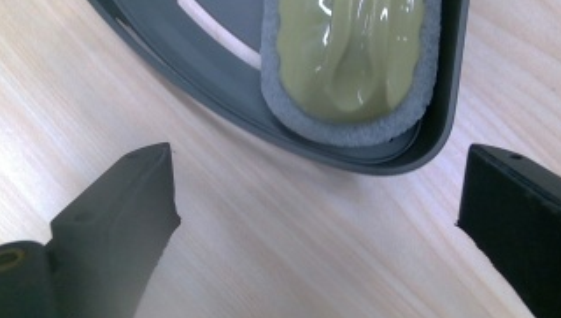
Is the distance from the camera to the spot at (530,37) greater than the distance to the sponge at (351,27)?
Answer: Yep
how far between the spot at (530,37) and the sponge at (351,27)
Answer: 10.5 cm
Measure the spot at (181,208) to the spot at (546,303), straight line.
Answer: 16.6 cm
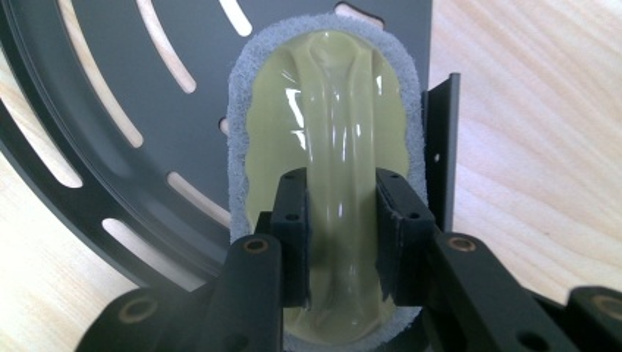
Is the distance from the camera to the spot at (96,19) greater than the distance to the spot at (434,236)?
Answer: Yep
how far between the scrubber at (330,123) and the spot at (399,210)
Answer: 3.1 cm
Measure the spot at (206,233) to the spot at (96,19), straight line.
Answer: 12.4 cm
